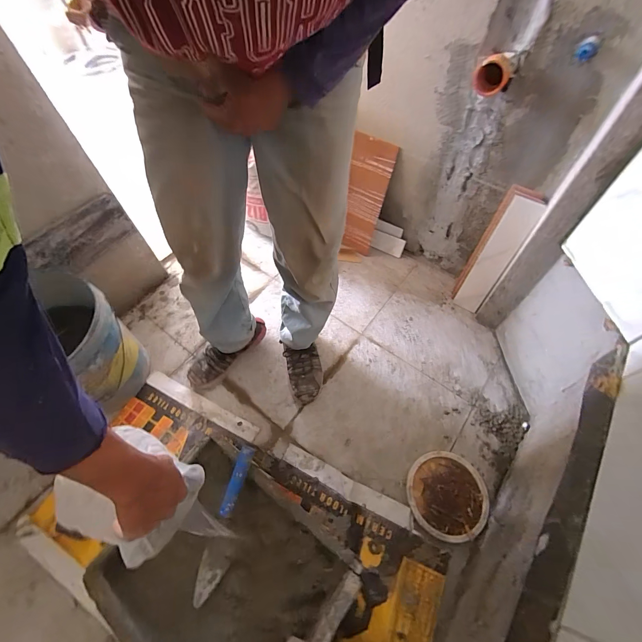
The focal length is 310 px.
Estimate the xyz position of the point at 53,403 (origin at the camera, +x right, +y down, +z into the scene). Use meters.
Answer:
(-0.241, 0.074, 0.280)

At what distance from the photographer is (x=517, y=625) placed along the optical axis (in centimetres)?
44.5

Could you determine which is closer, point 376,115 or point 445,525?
point 445,525

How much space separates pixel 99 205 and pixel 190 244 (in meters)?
0.496

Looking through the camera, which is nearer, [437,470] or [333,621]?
[333,621]

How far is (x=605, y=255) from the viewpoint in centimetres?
65.2

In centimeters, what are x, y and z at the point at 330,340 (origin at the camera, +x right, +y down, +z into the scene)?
(3.2, 6.5, 104.3)

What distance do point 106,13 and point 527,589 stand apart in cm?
97.9

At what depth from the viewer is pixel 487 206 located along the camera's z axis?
0.913m

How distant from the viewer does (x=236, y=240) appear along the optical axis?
63.3 cm

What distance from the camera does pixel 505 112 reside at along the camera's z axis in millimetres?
736

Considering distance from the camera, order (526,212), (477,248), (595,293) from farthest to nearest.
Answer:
(477,248) > (526,212) > (595,293)

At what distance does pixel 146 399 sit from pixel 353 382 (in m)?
0.629

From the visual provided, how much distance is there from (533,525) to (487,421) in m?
0.349

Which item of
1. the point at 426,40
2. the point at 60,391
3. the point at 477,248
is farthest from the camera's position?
the point at 477,248

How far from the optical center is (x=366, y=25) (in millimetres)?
352

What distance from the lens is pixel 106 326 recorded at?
75.8 cm

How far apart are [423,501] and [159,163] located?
92.0 cm

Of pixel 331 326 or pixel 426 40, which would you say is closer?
pixel 426 40

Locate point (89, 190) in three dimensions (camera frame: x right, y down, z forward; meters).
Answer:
(-0.610, -0.345, 0.821)

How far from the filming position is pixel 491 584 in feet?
1.958

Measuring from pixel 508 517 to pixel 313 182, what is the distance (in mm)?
796

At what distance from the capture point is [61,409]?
0.286 m
